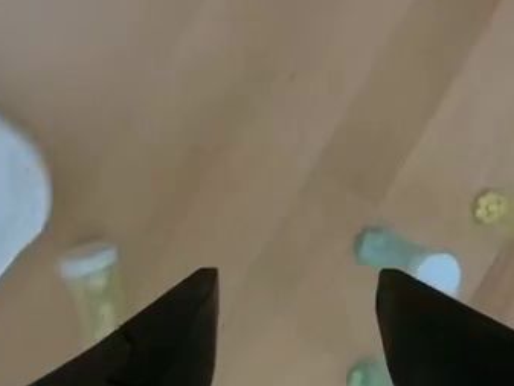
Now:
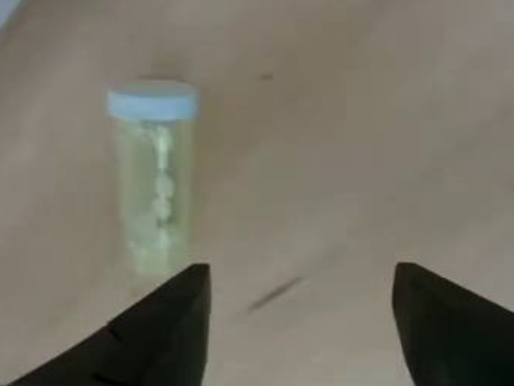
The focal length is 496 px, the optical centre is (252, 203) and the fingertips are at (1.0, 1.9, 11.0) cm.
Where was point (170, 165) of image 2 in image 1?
[107, 294]
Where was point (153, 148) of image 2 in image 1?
[98, 287]
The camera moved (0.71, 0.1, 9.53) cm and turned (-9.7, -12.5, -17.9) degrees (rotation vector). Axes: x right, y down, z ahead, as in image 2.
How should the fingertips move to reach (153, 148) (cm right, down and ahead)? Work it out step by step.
In image 1: (98, 287)
Lens distortion: small
Corrected for the turn = (98, 287) rotated by (9.7, 12.5, 17.9) degrees = (206, 169)
Disparity in x = 206 - 153 = 53 px
Pixels from centre = 206 - 252 = -46 px
Depth = (focal length * move right - pixels from centre * move ahead) / disparity = (496 * 0.71 - (-46) * 9.53) / 53 = (352.16 - (-438.38)) / 53 = 790.54 / 53 = 14.9 cm
Right of the camera = (x - centre x) * depth / focal length = (153 - 252) * 14.9 / 496 = -3.0 cm
Down from the camera = (y - centre y) * depth / focal length = (148 - 203) * 14.9 / 496 = -1.7 cm
Offset = (right, down, depth) - fingertips = (-3.0, -1.7, 14.9) - (1.0, 1.9, 11.0) = (-4.0, -3.6, 3.9) cm
Would closing now pinch that exact spot? no
